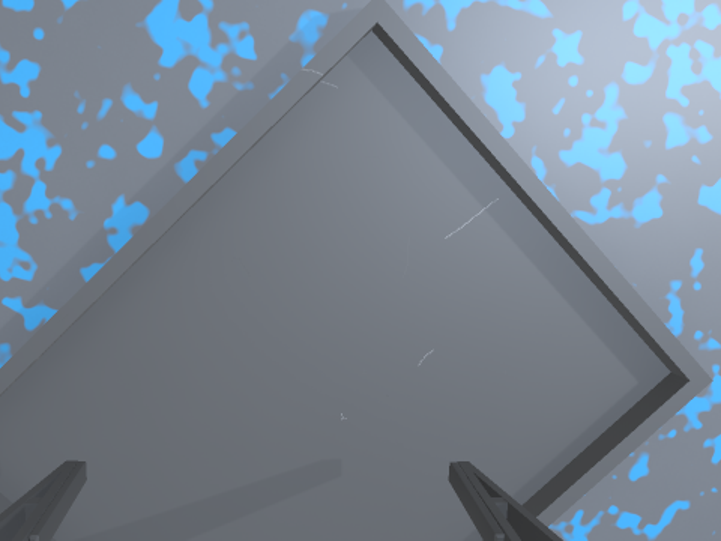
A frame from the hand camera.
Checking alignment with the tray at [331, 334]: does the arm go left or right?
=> right
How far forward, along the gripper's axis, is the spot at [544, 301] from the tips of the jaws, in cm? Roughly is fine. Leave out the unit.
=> 2
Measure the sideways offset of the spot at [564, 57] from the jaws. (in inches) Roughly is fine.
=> 3 right
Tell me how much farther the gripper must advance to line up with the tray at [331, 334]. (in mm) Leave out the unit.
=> 21
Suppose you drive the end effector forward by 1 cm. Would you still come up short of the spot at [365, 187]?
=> Yep.
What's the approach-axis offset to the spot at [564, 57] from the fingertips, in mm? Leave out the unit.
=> 27
